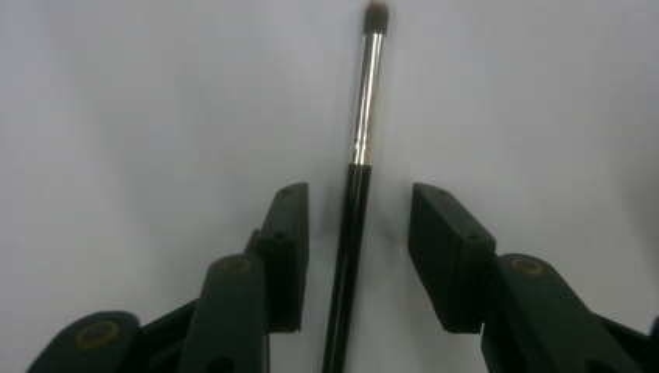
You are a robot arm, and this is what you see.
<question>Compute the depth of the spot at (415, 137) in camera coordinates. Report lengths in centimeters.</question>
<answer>The spot at (415, 137) sits about 11.6 cm away.</answer>
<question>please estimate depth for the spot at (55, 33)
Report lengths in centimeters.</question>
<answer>11.7 cm.</answer>
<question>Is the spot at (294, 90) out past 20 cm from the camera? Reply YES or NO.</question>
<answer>NO</answer>
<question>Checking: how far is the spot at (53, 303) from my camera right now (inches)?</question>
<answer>I'd estimate 4.9 in.</answer>
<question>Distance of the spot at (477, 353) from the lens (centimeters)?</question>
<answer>It's about 12.1 cm away.</answer>
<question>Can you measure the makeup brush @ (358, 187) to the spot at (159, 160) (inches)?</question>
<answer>roughly 2.8 in</answer>
